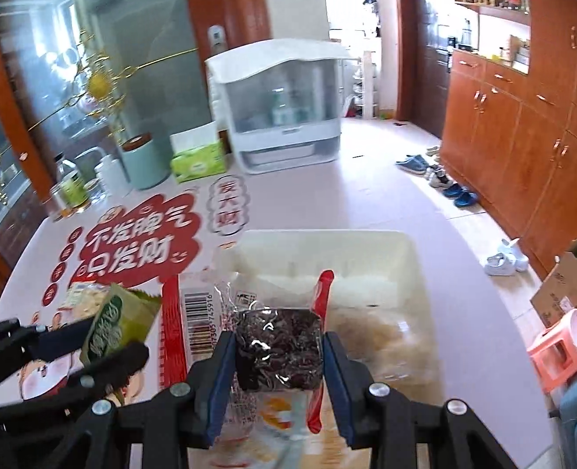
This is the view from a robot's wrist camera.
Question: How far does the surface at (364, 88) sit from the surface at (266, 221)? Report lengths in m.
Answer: 2.93m

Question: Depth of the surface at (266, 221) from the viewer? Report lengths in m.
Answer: 0.49m

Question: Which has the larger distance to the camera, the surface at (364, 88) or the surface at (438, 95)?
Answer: The surface at (364, 88)

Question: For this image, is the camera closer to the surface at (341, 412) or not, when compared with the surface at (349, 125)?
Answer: Yes

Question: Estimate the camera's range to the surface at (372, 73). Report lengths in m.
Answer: 2.59m

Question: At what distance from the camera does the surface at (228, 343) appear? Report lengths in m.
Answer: 0.10m

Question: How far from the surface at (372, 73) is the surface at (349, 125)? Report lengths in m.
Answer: 0.75m

